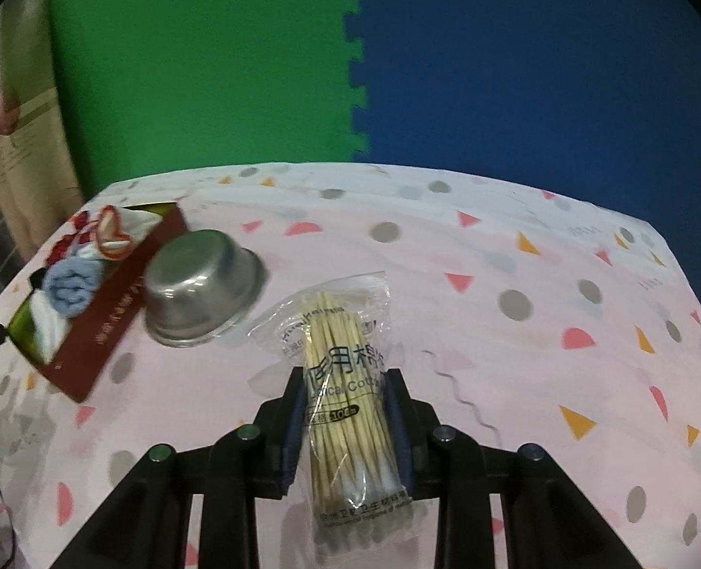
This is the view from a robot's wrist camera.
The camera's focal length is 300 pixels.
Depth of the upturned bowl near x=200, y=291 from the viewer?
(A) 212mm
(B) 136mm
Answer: A
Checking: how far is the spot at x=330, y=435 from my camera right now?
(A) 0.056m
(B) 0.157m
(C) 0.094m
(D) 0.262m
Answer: C
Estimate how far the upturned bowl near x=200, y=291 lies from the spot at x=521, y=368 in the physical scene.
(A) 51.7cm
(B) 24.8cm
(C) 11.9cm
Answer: B
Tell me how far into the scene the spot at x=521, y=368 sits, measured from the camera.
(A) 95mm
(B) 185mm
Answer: B
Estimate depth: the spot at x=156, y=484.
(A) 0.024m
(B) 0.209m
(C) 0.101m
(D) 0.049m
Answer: D
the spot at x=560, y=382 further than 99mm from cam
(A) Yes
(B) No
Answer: A
